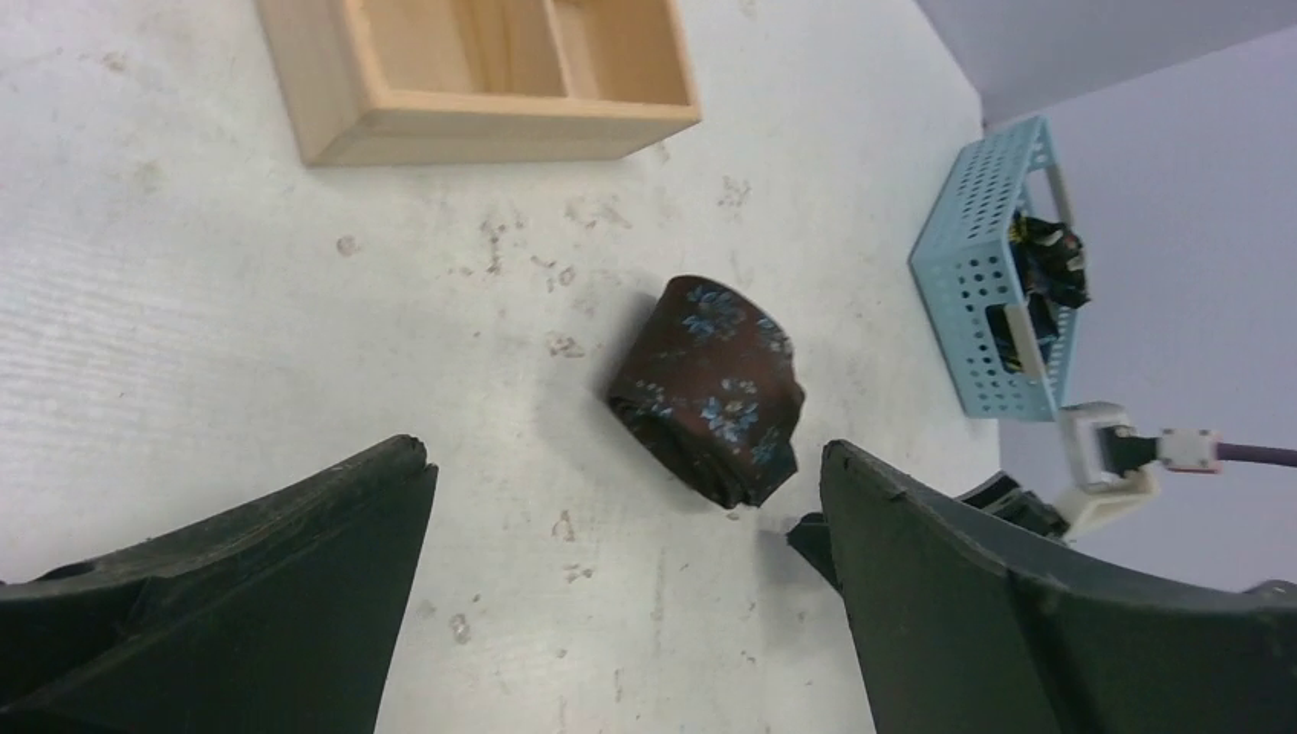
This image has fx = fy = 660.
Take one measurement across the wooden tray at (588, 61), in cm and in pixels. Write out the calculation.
Physical span: about 16.3 cm
Edge pixels: (282, 82), (692, 82)
Apparent span = 692 - 282 = 410 px
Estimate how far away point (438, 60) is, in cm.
26.1
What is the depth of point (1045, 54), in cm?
76.6
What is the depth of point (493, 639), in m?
0.256
